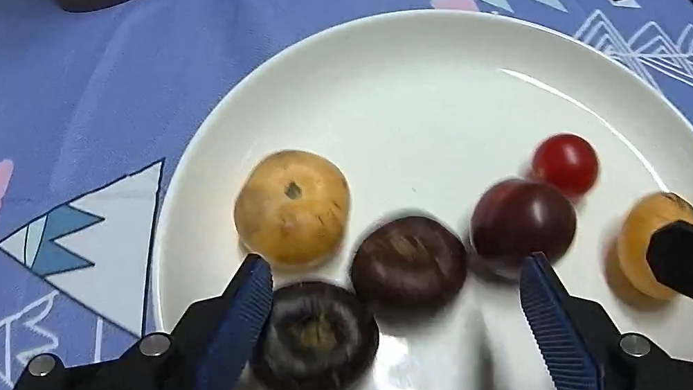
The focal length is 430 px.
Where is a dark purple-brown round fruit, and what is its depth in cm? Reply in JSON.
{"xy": [520, 217], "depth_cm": 14.4}
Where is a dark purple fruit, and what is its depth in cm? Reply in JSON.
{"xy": [320, 339], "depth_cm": 12.1}
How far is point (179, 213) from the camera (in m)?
0.14
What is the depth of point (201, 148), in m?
0.15
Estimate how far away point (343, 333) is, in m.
0.12
